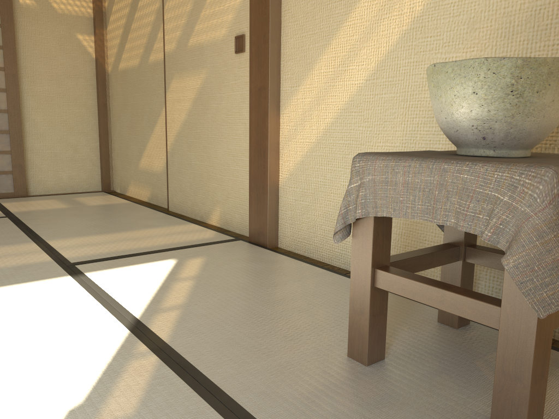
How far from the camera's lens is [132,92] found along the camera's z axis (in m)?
4.33

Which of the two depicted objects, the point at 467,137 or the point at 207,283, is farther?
the point at 207,283

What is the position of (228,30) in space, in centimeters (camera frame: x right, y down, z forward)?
(-31, -109, 296)

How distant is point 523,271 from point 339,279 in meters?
1.23

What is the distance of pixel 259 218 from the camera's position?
2.74 meters

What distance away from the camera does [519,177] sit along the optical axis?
3.13ft

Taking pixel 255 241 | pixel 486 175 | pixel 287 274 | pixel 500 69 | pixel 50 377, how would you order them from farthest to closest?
pixel 255 241 > pixel 287 274 > pixel 50 377 > pixel 500 69 > pixel 486 175

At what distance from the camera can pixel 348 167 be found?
225 centimetres

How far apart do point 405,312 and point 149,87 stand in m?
3.08

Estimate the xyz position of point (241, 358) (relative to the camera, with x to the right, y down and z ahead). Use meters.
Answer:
(-0.11, 0.43, 1.39)

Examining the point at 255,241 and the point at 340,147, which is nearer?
the point at 340,147

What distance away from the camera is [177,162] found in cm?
368

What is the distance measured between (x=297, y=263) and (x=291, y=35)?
116 cm

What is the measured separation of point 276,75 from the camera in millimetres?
2567

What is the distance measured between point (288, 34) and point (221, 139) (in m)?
0.89

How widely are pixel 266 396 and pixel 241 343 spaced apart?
31 centimetres

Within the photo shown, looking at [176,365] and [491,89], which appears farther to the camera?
[176,365]

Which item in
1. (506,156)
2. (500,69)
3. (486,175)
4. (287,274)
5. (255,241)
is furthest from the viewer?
(255,241)

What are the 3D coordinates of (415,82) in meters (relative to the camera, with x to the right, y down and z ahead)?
(0.54, -0.50, 1.91)

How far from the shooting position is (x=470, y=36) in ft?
5.61

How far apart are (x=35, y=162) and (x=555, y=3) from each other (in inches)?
174

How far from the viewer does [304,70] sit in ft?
7.97

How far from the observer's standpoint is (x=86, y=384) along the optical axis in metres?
1.24
